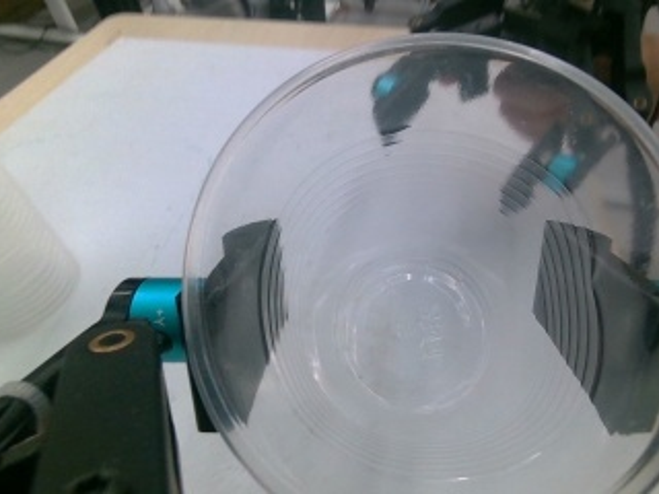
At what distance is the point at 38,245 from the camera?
0.265 m

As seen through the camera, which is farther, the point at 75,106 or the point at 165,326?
the point at 75,106

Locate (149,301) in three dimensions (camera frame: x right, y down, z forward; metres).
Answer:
(-0.034, 0.010, 0.088)

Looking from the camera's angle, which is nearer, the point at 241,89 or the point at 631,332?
the point at 631,332

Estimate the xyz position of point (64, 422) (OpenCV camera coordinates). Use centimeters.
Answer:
(-3.2, 2.1, 5.7)

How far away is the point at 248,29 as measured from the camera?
0.561 metres

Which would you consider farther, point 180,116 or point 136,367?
point 180,116

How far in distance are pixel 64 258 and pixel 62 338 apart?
5.0 centimetres

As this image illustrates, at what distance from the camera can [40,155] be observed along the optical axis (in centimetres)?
39.7

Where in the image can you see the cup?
(429, 340)

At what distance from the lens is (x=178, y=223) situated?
0.332 m

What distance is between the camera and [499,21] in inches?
9.27

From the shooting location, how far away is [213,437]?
8.96 inches

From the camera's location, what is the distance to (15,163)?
1.277 feet

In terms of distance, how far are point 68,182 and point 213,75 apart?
188 mm

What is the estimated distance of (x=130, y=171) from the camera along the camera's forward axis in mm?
375

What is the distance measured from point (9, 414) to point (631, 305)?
104 millimetres

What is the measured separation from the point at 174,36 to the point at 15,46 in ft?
6.218
